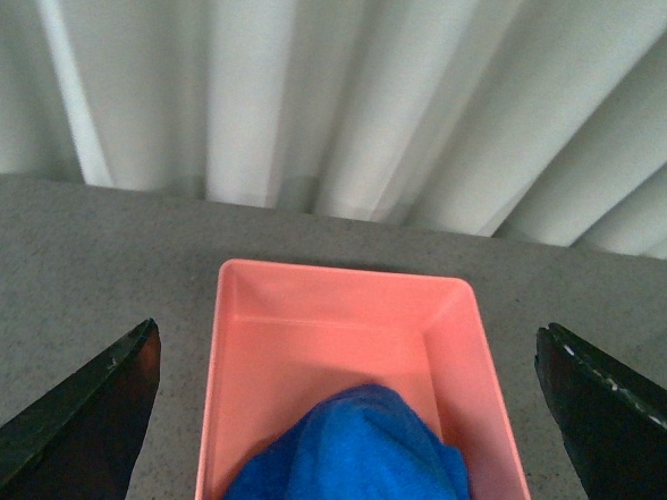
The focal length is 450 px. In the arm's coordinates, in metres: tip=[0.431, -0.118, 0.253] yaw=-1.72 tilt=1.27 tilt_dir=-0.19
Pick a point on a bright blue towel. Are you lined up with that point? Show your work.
Bright blue towel: at (356, 448)
Going straight down, the gripper lands: below the image
Gap right in the image ≈ 0.072 m
Gap up in the image ≈ 0.057 m
Image right, in the arm's axes = (cos(yaw), sin(yaw)) = (cos(-1.72), sin(-1.72)) = (-0.149, -0.989)
Image up, in the arm's axes = (-sin(yaw), cos(yaw)) = (0.989, -0.149)
Move = gap right × image right + gap up × image up = 0.072 × (-0.149, -0.989) + 0.057 × (0.989, -0.149) = (0.046, -0.080) m
Target = tip + move = (0.431, -0.118) + (0.046, -0.080) = (0.477, -0.198) m
Distance to move = √(0.046² + (-0.080)²) = 0.092 m
Lined up (within 0.02 m)? 0.092 ≥ 0.02, so no
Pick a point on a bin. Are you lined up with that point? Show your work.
Bin: at (280, 341)
Going straight down, the gripper lands: below the image
Gap right in the image ≈ 0.021 m
Gap up in the image ≈ 0.188 m
Image right, in the arm's axes = (cos(yaw), sin(yaw)) = (cos(-1.72), sin(-1.72)) = (-0.149, -0.989)
Image up, in the arm's axes = (-sin(yaw), cos(yaw)) = (0.989, -0.149)
Move = gap right × image right + gap up × image up = 0.021 × (-0.149, -0.989) + 0.188 × (0.989, -0.149) = (0.183, -0.049) m
Target = tip + move = (0.431, -0.118) + (0.183, -0.049) = (0.614, -0.167) m
Distance to move = √(0.183² + (-0.049)²) = 0.189 m
Lined up (within 0.02 m)? 0.189 ≥ 0.02, so no
